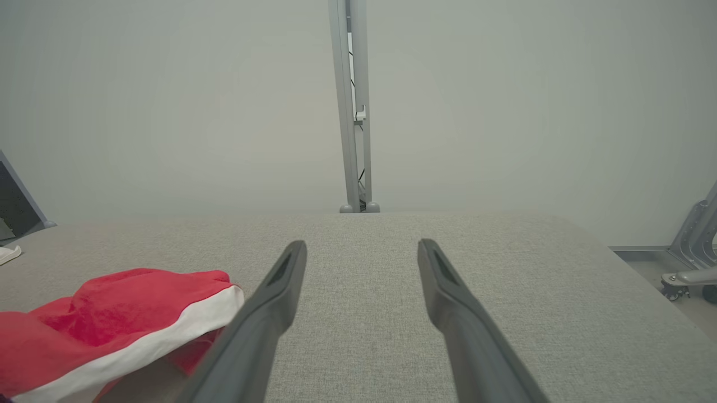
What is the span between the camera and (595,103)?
24.70 inches

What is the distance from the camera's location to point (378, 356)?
24.0cm

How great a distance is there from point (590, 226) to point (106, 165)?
139.3 cm

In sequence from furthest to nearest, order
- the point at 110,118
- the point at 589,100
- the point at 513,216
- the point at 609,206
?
the point at 609,206 > the point at 110,118 > the point at 589,100 > the point at 513,216

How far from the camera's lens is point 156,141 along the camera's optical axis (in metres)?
0.71

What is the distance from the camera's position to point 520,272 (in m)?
0.33

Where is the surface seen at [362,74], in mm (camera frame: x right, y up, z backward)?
(12, 343, -633)

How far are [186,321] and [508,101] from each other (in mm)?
743

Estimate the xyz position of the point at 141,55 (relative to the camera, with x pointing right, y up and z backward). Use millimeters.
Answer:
(-496, 386, -614)

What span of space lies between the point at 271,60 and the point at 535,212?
24.81 inches

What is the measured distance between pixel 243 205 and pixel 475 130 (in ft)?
2.17

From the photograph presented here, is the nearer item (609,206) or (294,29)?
(294,29)

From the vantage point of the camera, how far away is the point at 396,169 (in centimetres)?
74.8

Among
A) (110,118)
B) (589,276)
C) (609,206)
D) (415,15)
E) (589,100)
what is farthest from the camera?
(609,206)

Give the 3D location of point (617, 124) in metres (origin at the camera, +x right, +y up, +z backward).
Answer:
(0.634, 0.242, -0.646)

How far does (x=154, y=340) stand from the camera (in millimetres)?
188

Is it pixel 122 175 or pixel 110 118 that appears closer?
pixel 110 118

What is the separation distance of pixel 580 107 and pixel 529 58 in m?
0.18

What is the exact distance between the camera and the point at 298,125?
0.69 m

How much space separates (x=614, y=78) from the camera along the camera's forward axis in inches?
23.51

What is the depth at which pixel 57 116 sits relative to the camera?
680 millimetres

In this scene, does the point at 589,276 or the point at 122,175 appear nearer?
the point at 589,276

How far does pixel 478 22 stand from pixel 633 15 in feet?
1.07
